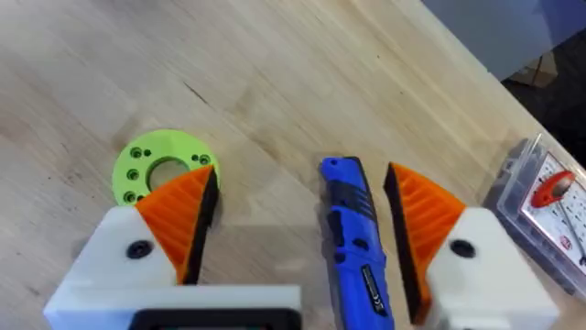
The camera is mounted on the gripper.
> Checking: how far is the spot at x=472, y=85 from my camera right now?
18.8 in
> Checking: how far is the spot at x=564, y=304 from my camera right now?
17.4 in
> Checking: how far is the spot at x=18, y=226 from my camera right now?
10.6 in
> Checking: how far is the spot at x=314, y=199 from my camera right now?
14.1 in
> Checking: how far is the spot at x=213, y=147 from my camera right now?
13.2 in
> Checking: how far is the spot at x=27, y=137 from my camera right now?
11.2 in
